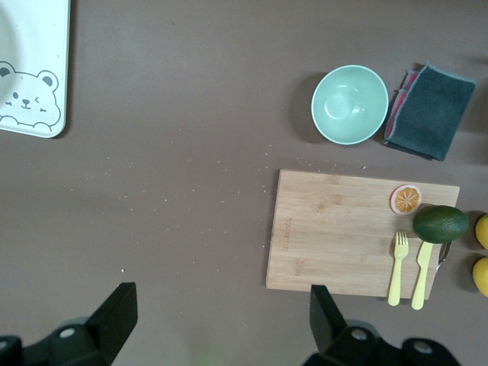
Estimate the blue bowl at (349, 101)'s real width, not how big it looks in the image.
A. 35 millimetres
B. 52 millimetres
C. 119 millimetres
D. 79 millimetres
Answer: C.
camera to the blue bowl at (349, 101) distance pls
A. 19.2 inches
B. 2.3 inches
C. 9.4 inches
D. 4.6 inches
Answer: A.
